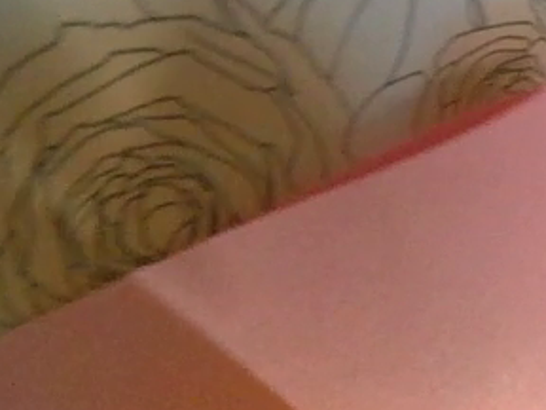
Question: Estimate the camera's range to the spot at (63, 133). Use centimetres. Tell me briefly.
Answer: The spot at (63, 133) has a depth from the camera of 7 cm.

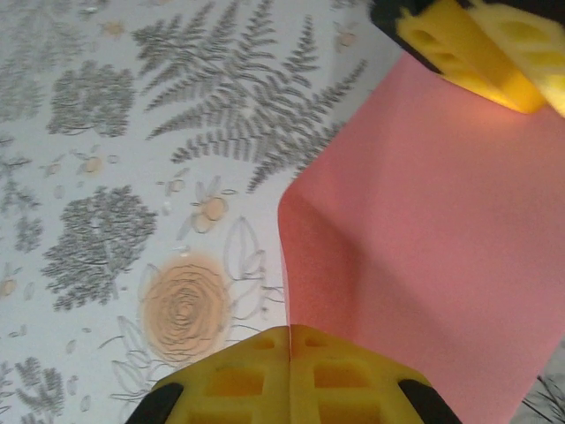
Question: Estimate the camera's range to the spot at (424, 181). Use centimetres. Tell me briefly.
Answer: The spot at (424, 181) has a depth from the camera of 12 cm.

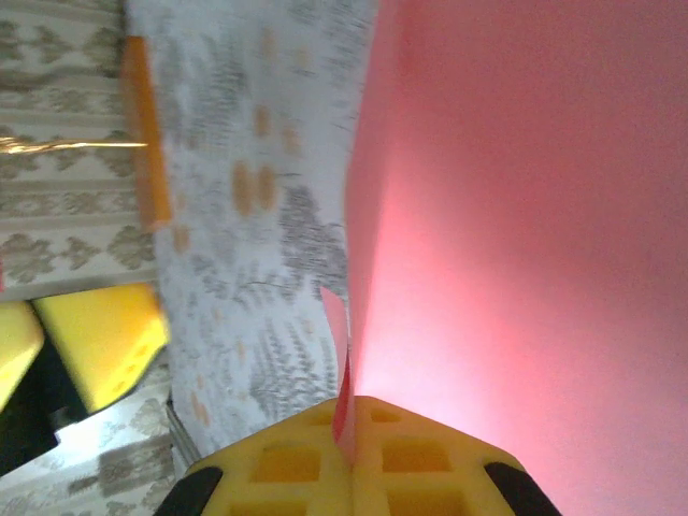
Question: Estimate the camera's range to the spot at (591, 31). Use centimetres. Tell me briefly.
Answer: The spot at (591, 31) has a depth from the camera of 10 cm.

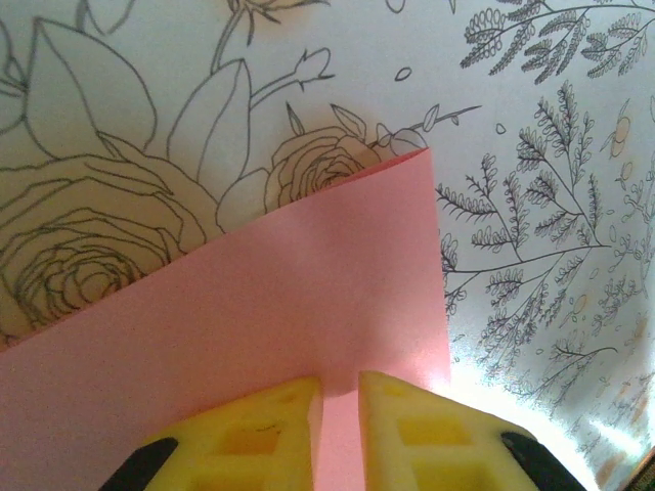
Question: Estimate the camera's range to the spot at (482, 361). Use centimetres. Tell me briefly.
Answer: The spot at (482, 361) has a depth from the camera of 13 cm.

